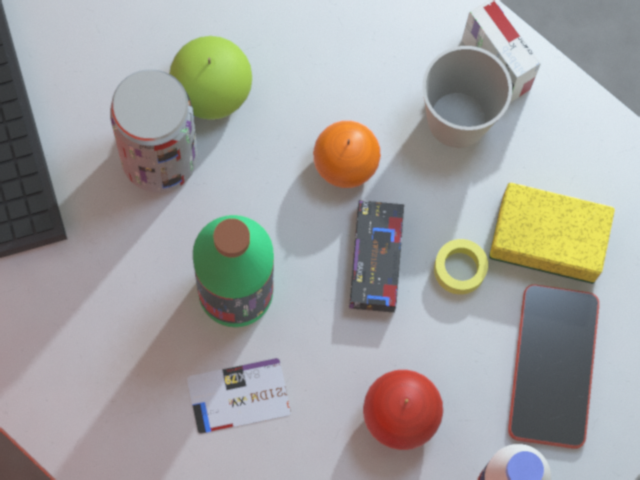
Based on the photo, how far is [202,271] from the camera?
1.455 metres

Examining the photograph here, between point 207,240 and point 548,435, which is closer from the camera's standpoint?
point 207,240

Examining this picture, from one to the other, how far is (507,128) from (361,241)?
187 mm

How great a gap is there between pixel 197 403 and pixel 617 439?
381mm

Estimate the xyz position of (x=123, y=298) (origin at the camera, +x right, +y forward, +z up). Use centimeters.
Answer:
(-18.1, 158.1, -5.4)

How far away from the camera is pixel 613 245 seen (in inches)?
63.34

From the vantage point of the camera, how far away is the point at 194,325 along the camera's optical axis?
1576mm

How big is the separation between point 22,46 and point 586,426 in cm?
64.0

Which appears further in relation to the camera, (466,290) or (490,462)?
(466,290)

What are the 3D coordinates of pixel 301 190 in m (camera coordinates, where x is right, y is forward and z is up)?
(-0.017, 1.615, 0.046)

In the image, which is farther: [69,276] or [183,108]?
[69,276]

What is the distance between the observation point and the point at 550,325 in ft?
5.174

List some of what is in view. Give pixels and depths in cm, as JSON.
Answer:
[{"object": "sponge", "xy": [552, 233], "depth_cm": 157.0}]

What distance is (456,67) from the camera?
1600mm

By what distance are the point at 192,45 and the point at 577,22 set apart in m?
0.917

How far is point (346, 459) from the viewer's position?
5.069ft

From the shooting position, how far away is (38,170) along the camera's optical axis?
1.599 meters

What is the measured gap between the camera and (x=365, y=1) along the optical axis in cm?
167.2
